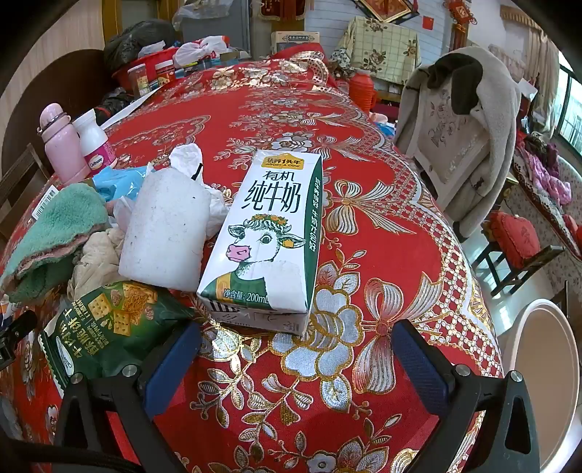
**What depth would a depth sensor at the camera report for the spot at (342,115)?
(A) 225.7 centimetres (B) 59.8 centimetres (C) 30.8 centimetres (D) 116.2 centimetres**
(C) 30.8 centimetres

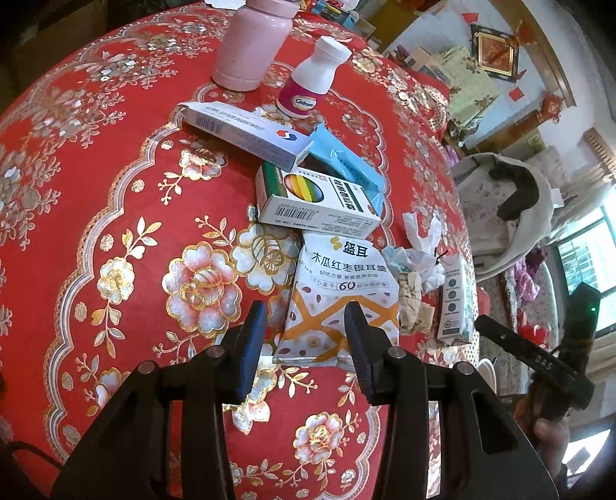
**What depth would a depth sensor at the camera report for the spot at (122,126)?
(A) 14.9 centimetres (B) 22.5 centimetres (C) 9.9 centimetres (D) 6.5 centimetres**
(A) 14.9 centimetres

